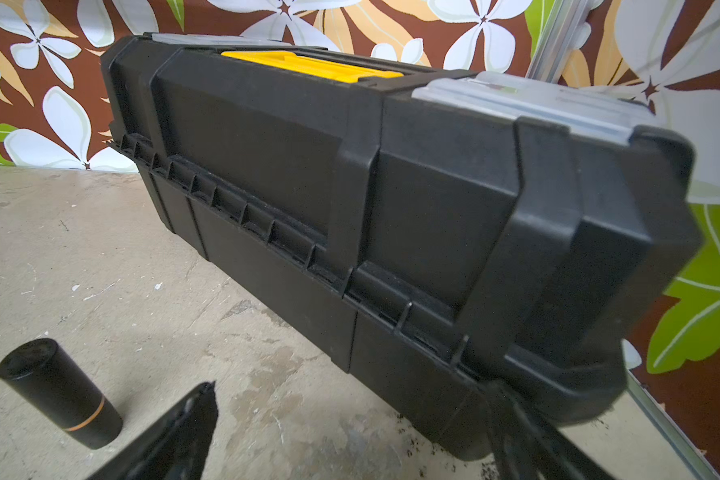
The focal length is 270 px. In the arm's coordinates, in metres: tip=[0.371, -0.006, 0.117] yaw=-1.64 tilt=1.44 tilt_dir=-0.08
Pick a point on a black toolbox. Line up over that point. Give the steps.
Black toolbox: pixel (461, 245)
Where the gripper would land: below the image
Offset right in the image ≈ 0.039 m
Offset up in the image ≈ 0.035 m
Image right, in the arm's axes = (cos(yaw), sin(yaw)) = (cos(-1.64), sin(-1.64)) = (-0.069, -0.998)
Image up, in the arm's axes = (-sin(yaw), cos(yaw)) = (0.998, -0.069)
Move = offset right × image right + offset up × image up = 0.039 × (-0.069, -0.998) + 0.035 × (0.998, -0.069) = (0.032, -0.041) m
Target = tip + move = (0.371, -0.006) + (0.032, -0.041) = (0.403, -0.047) m
Length of the move = √(0.032² + (-0.041)²) = 0.052 m
Already lined up (within 0.02 m)? 0.052 ≥ 0.02, so no
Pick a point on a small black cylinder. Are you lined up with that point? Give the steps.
Small black cylinder: pixel (38, 369)
Where the gripper would land: below the image
Offset right in the image ≈ -0.141 m
Offset up in the image ≈ 0.020 m
Image right, in the arm's axes = (cos(yaw), sin(yaw)) = (cos(-1.64), sin(-1.64)) = (-0.069, -0.998)
Image up, in the arm's axes = (-sin(yaw), cos(yaw)) = (0.998, -0.069)
Move = offset right × image right + offset up × image up = -0.141 × (-0.069, -0.998) + 0.020 × (0.998, -0.069) = (0.030, 0.139) m
Target = tip + move = (0.371, -0.006) + (0.030, 0.139) = (0.401, 0.133) m
Length of the move = √(0.030² + 0.139²) = 0.142 m
Lined up (within 0.02 m)? 0.142 ≥ 0.02, so no
